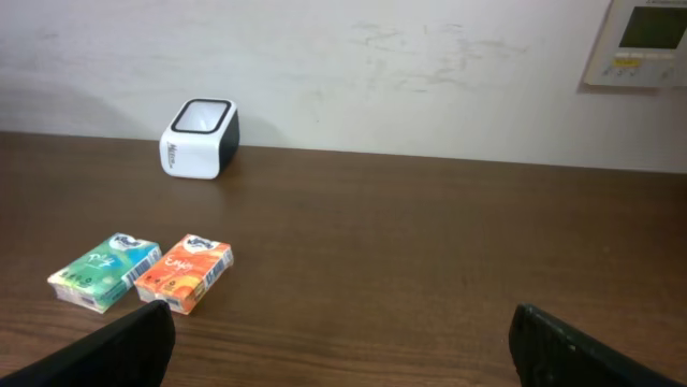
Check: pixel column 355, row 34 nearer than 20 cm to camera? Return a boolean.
False
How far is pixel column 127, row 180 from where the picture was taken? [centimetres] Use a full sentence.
From the lens, pixel column 127, row 180 is about 51.1 cm away.
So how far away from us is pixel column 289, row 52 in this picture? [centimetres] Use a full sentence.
Pixel column 289, row 52 has a depth from the camera of 56.1 cm.
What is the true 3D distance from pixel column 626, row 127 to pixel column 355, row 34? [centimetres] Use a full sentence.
The estimated distance from pixel column 355, row 34 to pixel column 626, row 127 is 47.9 cm.
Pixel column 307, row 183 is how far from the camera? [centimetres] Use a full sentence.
Pixel column 307, row 183 has a depth from the camera of 52.3 cm.
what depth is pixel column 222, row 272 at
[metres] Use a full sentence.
The estimated depth of pixel column 222, row 272 from the camera is 0.348 m.
